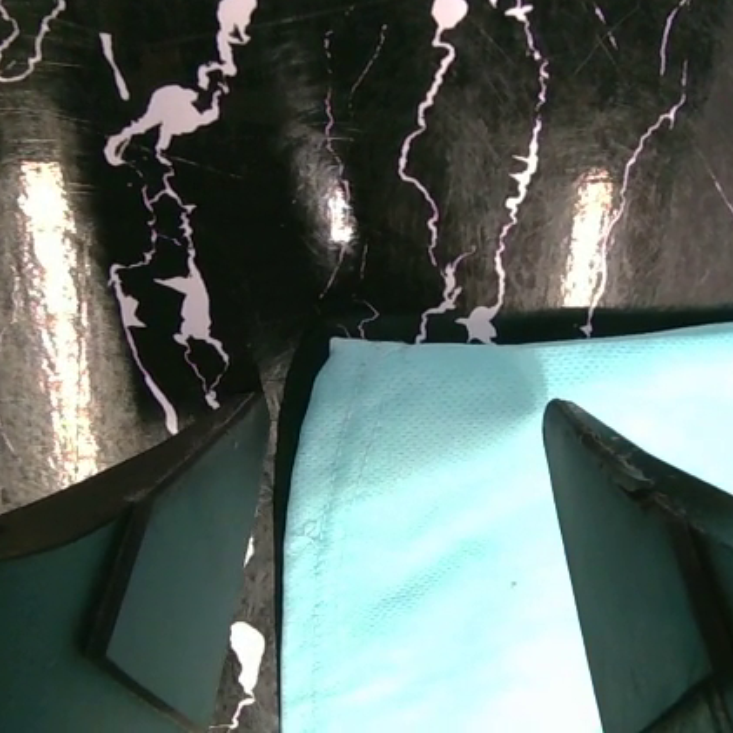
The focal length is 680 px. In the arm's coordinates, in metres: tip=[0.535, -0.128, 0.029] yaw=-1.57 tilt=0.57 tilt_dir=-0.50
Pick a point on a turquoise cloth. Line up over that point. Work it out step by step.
Turquoise cloth: pixel (432, 618)
Going straight down, the gripper lands at: (398, 399)
Offset right in the image ≈ 0.013 m
Offset up in the image ≈ -0.077 m
Image right, in the arm's axes = (cos(yaw), sin(yaw)) = (cos(-1.57), sin(-1.57)) = (0.001, -1.000)
Image up, in the arm's axes = (-sin(yaw), cos(yaw)) = (1.000, 0.001)
Move = offset right × image right + offset up × image up = 0.013 × (0.001, -1.000) + (-0.077) × (1.000, 0.001) = (-0.077, -0.013) m
New position = tip + move = (0.535, -0.128) + (-0.077, -0.013) = (0.458, -0.141) m
Length of the move = √((-0.077)² + (-0.013)²) = 0.078 m
Already lined up (within 0.02 m)? 0.078 ≥ 0.02, so no
